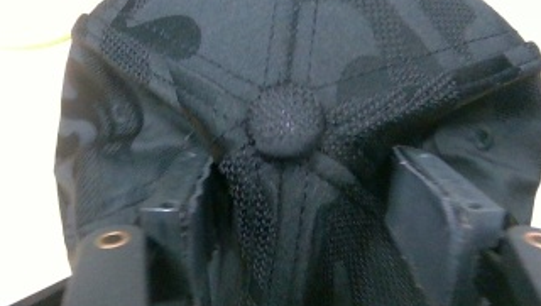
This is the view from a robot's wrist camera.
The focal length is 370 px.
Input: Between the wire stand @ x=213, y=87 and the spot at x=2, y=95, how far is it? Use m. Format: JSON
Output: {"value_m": null}
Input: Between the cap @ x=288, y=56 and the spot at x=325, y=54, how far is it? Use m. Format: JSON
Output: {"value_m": 0.010}
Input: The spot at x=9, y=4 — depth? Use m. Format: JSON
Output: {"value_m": 0.244}
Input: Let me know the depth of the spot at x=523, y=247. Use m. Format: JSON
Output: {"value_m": 0.065}
